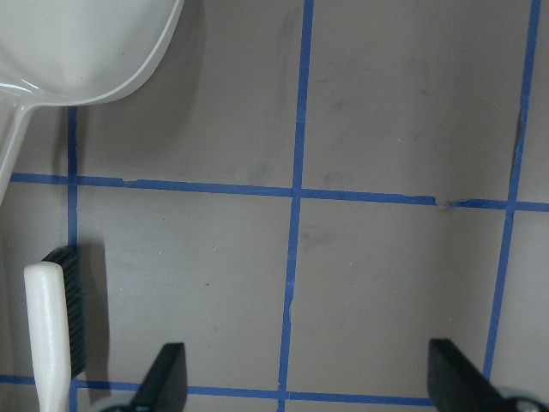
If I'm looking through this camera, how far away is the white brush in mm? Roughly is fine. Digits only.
392
